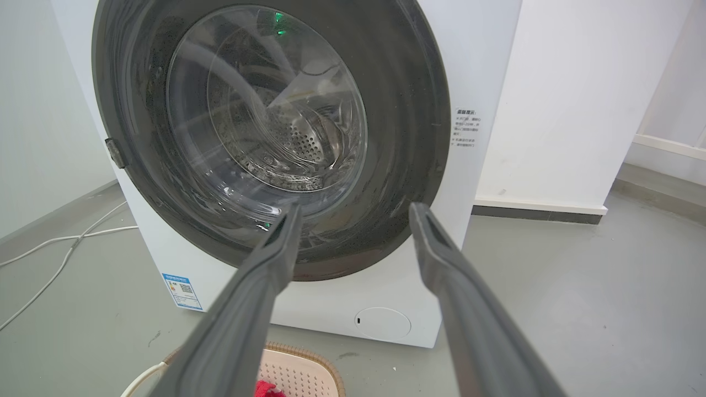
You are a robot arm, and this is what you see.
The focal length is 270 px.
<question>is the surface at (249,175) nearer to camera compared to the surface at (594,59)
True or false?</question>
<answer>True.</answer>
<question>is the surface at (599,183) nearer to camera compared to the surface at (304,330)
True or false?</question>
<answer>False.</answer>
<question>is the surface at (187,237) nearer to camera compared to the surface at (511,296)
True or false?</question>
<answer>True.</answer>
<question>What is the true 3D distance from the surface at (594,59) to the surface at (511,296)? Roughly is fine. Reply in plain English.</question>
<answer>About 70 cm, straight-line.</answer>
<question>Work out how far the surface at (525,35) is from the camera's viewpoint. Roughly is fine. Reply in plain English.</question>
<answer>The camera is 73 cm from the surface at (525,35).</answer>
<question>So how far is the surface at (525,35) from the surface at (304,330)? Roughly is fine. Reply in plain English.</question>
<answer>Straight line: 98 cm.</answer>
